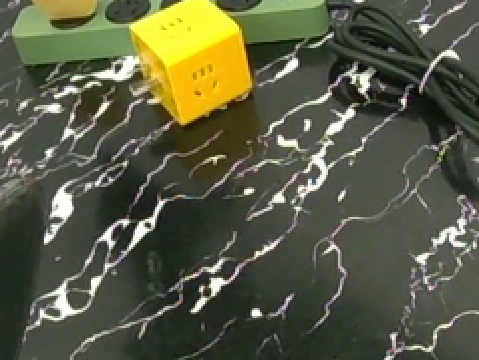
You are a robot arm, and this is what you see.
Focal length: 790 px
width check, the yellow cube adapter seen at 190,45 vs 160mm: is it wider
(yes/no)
no
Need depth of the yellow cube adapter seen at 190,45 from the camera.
525mm
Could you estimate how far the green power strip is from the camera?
597mm
